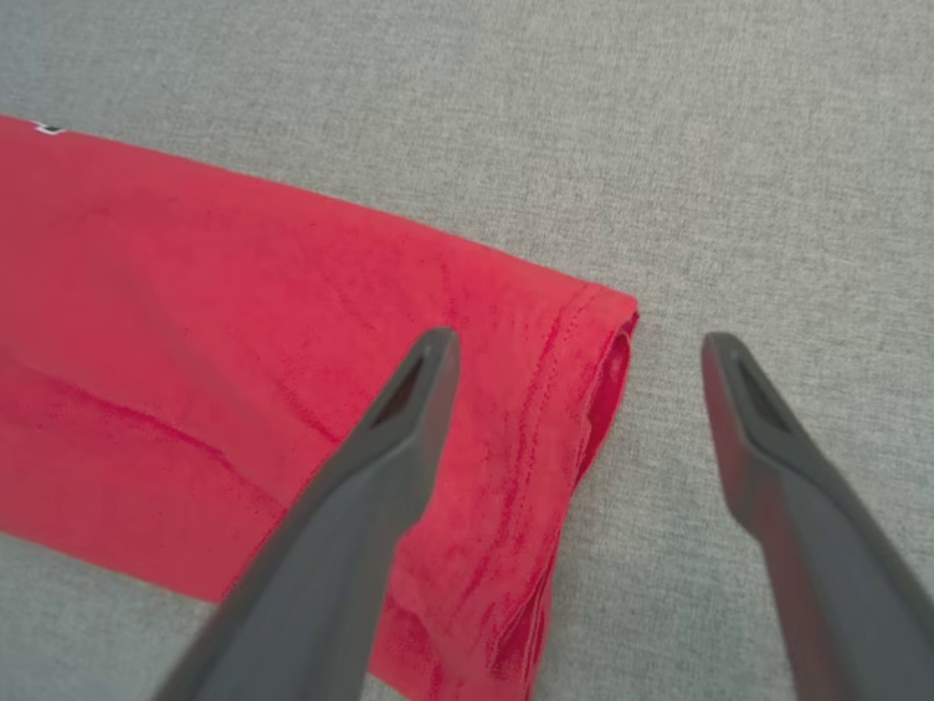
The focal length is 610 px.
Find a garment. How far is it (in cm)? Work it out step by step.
Pixel: (97, 322)
Endpoints: (83, 559), (215, 169)
Size in the image = √((215 - 83)² + (559 - 169)²) = 412 px
Actual size ≈ 13.4 cm
Distance from the camera = focal length × actual size / size in the image = 610 × 13.4 / 412 = 19.8 cm
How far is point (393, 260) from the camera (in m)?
0.186
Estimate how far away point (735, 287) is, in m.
0.190
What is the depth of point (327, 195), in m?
0.217
